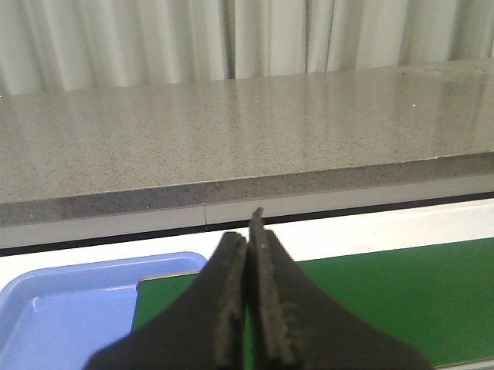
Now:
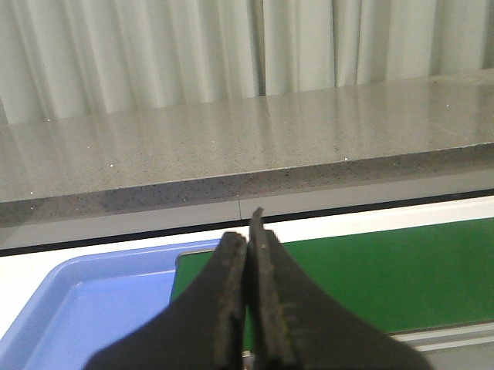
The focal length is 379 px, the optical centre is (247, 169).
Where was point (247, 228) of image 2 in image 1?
[212, 235]
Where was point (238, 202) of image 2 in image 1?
[204, 208]
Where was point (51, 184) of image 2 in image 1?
[2, 187]
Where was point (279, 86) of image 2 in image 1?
[248, 69]
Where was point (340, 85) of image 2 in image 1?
[310, 70]
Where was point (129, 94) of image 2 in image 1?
[88, 70]
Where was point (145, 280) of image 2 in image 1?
[105, 295]
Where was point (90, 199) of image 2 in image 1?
[46, 206]
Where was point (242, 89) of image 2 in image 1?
[211, 71]
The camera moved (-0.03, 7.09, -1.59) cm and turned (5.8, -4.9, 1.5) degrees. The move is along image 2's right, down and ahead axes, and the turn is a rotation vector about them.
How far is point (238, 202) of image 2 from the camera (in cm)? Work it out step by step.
Same point in image 1: (204, 208)
Lens distortion: small
Corrected for the turn = (204, 208) rotated by (-5.8, 4.9, -1.5) degrees = (238, 248)
Parallax in y = 248 - 202 = 46 px
Pixels from centre = 248 - 169 = 79 px
Depth = (focal length * move down - pixels from centre * move ahead) / parallax = (379 * 7.09 - 79 * (-1.59)) / 46 = (2687.11 - (-125.61)) / 46 = 2812.72 / 46 = 61.1 cm
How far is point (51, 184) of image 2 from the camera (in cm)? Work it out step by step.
Same point in image 1: (2, 187)
Lens distortion: small
Corrected for the turn = (2, 187) rotated by (-5.8, 4.9, -1.5) degrees = (44, 230)
Parallax in y = 230 - 184 = 46 px
Pixels from centre = 230 - 169 = 61 px
Depth = (focal length * move down - pixels from centre * move ahead) / parallax = (379 * 7.09 - 61 * (-1.59)) / 46 = (2687.11 - (-96.99)) / 46 = 2784.1 / 46 = 60.5 cm
